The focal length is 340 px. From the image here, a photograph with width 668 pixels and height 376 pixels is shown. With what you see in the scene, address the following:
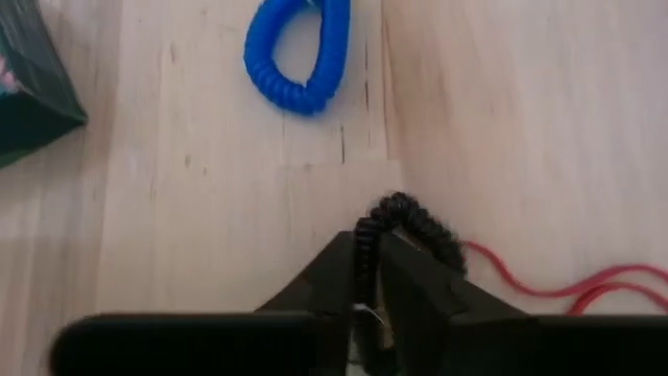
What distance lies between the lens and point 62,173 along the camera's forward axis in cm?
13.1

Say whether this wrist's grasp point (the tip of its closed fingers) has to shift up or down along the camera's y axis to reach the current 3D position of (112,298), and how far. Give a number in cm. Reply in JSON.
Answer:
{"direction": "down", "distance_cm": 2.0}

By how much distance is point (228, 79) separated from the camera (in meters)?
0.134

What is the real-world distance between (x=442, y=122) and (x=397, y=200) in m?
0.035

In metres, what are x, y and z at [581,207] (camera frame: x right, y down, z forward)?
(0.085, 0.006, 0.116)

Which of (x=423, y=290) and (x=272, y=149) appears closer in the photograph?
(x=423, y=290)

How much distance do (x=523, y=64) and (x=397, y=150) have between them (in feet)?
0.193

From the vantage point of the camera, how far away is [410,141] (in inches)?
4.88

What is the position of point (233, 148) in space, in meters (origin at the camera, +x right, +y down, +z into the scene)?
(-0.039, -0.016, 0.128)

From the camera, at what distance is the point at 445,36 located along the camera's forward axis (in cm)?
13.1

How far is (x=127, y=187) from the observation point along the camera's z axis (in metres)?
0.128

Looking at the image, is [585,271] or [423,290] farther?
[585,271]

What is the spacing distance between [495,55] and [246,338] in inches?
5.29

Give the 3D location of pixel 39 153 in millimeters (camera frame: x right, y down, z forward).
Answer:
(-119, -15, 134)

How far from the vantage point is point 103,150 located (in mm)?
132

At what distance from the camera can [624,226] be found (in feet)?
0.372

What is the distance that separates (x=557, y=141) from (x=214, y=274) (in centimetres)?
13.2

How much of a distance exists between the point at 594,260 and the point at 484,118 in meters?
0.060

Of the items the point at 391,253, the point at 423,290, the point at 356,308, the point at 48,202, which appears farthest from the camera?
the point at 48,202

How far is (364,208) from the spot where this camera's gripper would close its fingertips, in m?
0.017

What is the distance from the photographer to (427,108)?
12.6cm

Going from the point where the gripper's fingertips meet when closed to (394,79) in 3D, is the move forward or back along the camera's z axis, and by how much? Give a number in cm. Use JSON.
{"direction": "forward", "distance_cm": 1.9}

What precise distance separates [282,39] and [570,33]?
0.365 ft

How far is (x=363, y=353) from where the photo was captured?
0.108m

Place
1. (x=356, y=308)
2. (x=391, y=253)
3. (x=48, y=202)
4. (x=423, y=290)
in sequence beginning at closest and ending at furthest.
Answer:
(x=423, y=290) → (x=391, y=253) → (x=356, y=308) → (x=48, y=202)

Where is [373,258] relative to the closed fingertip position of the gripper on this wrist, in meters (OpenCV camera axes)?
(0.002, 0.003, 0.002)

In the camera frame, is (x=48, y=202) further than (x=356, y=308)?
Yes
